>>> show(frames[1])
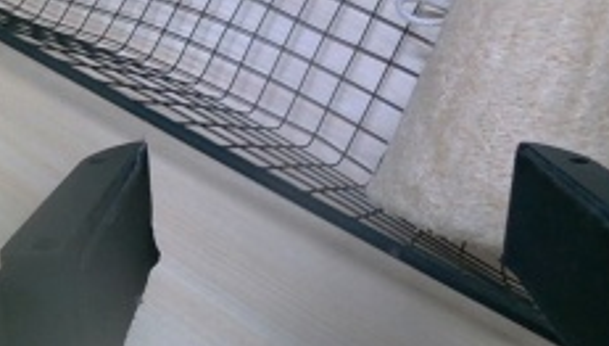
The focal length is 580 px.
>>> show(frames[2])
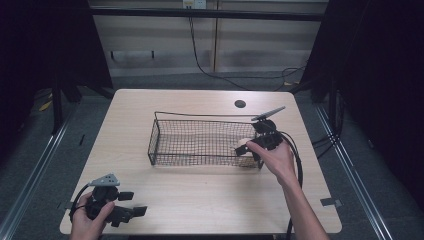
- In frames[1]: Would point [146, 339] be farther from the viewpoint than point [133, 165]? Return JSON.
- {"result": true}
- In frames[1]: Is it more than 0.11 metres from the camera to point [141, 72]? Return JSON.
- {"result": true}
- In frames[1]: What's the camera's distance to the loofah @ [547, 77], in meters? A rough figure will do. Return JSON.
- {"result_m": 0.13}
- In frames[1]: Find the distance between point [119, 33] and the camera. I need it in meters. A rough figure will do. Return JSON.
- {"result_m": 0.24}
